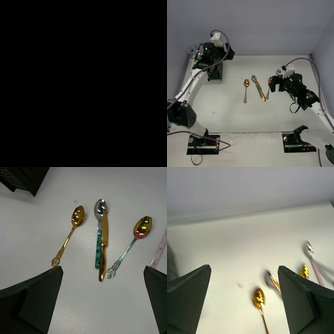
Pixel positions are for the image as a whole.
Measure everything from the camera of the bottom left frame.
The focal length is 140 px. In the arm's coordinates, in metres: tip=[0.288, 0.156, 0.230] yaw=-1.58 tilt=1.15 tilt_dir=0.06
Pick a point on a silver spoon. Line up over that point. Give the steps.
Silver spoon: pixel (166, 233)
Where the gripper would land: (116, 282)
Offset right in the image ~ 0.141 m
Offset up in the image ~ 0.128 m
Image right, in the arm's axes = (cos(yaw), sin(yaw)) = (cos(-1.58), sin(-1.58)) = (-0.009, -1.000)
Image up, in the arm's axes = (-sin(yaw), cos(yaw)) = (1.000, -0.009)
Move = offset right * image right + offset up * image up = 0.141 * (-0.009, -1.000) + 0.128 * (1.000, -0.009) = (0.127, -0.142) m
New position = tip + move = (0.288, 0.156) + (0.127, -0.142) = (0.415, 0.014) m
Length of the move = sqrt(0.127**2 + (-0.142)**2) = 0.191 m
Already lined up (within 0.02 m)? 0.191 >= 0.02, so no
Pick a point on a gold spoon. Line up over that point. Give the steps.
Gold spoon: pixel (69, 233)
Where the gripper would land: (116, 282)
Offset right in the image ~ -0.143 m
Offset up in the image ~ 0.151 m
Image right, in the arm's axes = (cos(yaw), sin(yaw)) = (cos(-1.58), sin(-1.58)) = (-0.009, -1.000)
Image up, in the arm's axes = (-sin(yaw), cos(yaw)) = (1.000, -0.009)
Move = offset right * image right + offset up * image up = -0.143 * (-0.009, -1.000) + 0.151 * (1.000, -0.009) = (0.152, 0.142) m
New position = tip + move = (0.288, 0.156) + (0.152, 0.142) = (0.440, 0.298) m
Length of the move = sqrt(0.152**2 + 0.142**2) = 0.208 m
Already lined up (within 0.02 m)? 0.208 >= 0.02, so no
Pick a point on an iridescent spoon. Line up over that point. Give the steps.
Iridescent spoon: pixel (131, 245)
Where the gripper would land: (116, 282)
Offset right in the image ~ 0.044 m
Offset up in the image ~ 0.100 m
Image right, in the arm's axes = (cos(yaw), sin(yaw)) = (cos(-1.58), sin(-1.58)) = (-0.009, -1.000)
Image up, in the arm's axes = (-sin(yaw), cos(yaw)) = (1.000, -0.009)
Move = offset right * image right + offset up * image up = 0.044 * (-0.009, -1.000) + 0.100 * (1.000, -0.009) = (0.100, -0.045) m
New position = tip + move = (0.288, 0.156) + (0.100, -0.045) = (0.388, 0.111) m
Length of the move = sqrt(0.100**2 + (-0.045)**2) = 0.110 m
Already lined up (within 0.02 m)? 0.110 >= 0.02, so no
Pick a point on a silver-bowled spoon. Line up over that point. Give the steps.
Silver-bowled spoon: pixel (99, 233)
Where the gripper would land: (116, 282)
Offset right in the image ~ -0.045 m
Offset up in the image ~ 0.140 m
Image right, in the arm's axes = (cos(yaw), sin(yaw)) = (cos(-1.58), sin(-1.58)) = (-0.009, -1.000)
Image up, in the arm's axes = (-sin(yaw), cos(yaw)) = (1.000, -0.009)
Move = offset right * image right + offset up * image up = -0.045 * (-0.009, -1.000) + 0.140 * (1.000, -0.009) = (0.140, 0.044) m
New position = tip + move = (0.288, 0.156) + (0.140, 0.044) = (0.428, 0.200) m
Length of the move = sqrt(0.140**2 + 0.044**2) = 0.147 m
Already lined up (within 0.02 m)? 0.147 >= 0.02, so no
